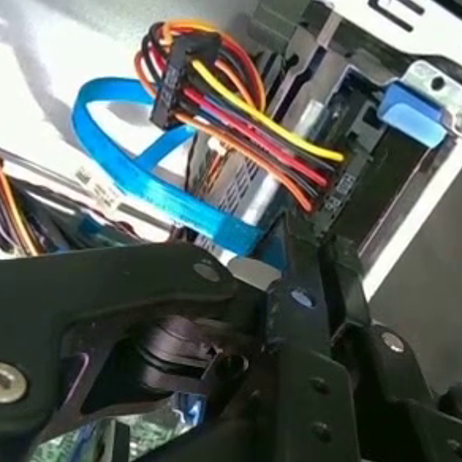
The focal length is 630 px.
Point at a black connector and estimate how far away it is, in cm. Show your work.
Position in the image: (200, 48)
Edge pixels: (168, 128), (200, 33)
Size in pixels = √((200 - 168)² + (128 - 33)²) = 100 px
True size ≈ 2.5 cm
Depth = focal length × true size / size in pixels = 630 × 2.5 / 100 = 15.8 cm
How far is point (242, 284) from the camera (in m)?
0.12
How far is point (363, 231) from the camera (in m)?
0.17
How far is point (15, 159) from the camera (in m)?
0.30
